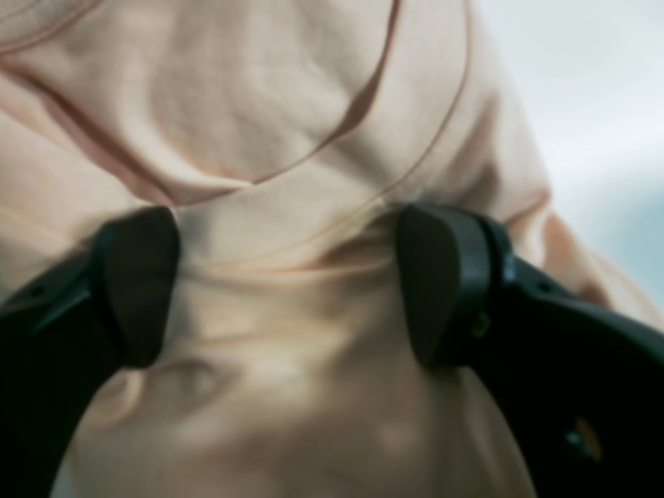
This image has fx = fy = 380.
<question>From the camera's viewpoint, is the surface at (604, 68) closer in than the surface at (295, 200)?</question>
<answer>nope</answer>
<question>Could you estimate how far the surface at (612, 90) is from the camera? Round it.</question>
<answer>5 inches</answer>
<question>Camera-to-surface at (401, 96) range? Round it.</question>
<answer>4 inches</answer>
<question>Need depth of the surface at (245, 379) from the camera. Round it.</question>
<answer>4 inches</answer>
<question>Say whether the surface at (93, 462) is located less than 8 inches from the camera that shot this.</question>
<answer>yep</answer>
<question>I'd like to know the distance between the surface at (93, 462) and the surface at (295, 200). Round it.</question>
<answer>3 inches</answer>
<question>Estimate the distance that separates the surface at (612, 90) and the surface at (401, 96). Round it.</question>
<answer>3 inches</answer>
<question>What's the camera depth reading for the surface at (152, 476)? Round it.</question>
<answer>4 inches</answer>
